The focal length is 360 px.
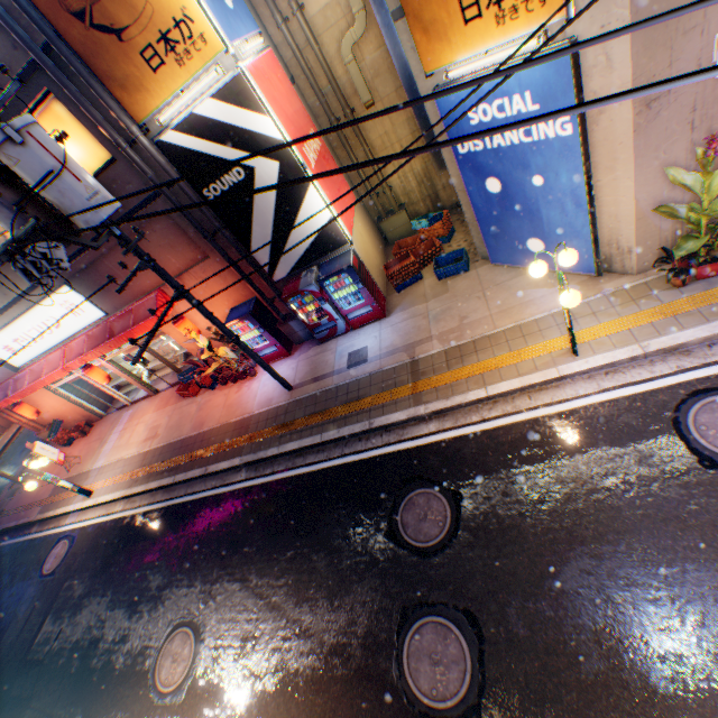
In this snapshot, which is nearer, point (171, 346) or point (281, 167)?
point (281, 167)

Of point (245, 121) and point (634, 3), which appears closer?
point (634, 3)

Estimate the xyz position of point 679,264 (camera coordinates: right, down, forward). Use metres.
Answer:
(6.06, -1.79, 6.80)

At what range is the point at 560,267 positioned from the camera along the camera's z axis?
26.9ft

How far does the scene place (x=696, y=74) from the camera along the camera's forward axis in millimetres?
1499

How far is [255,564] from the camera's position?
796cm

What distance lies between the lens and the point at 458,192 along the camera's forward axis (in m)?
8.81

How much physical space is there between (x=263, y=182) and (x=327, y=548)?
8.41 meters

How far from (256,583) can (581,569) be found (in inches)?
244

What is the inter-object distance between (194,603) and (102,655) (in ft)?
9.35

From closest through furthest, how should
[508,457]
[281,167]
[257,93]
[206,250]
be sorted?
[508,457]
[257,93]
[281,167]
[206,250]

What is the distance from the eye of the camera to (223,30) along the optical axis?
22.9 ft

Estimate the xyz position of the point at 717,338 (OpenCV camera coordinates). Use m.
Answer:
(6.02, -0.35, 6.03)

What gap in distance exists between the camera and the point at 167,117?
7.71 m

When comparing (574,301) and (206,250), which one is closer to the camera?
(574,301)

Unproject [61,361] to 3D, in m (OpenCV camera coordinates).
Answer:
(-10.95, 0.10, 13.20)

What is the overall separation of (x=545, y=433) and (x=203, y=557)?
838 cm

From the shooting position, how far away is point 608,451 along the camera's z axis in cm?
585

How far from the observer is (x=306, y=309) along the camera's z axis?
35.5 ft

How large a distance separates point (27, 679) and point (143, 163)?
1341 centimetres

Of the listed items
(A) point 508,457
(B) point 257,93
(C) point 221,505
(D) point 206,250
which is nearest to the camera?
(A) point 508,457

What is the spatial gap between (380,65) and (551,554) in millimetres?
12159

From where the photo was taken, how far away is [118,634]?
8.71m
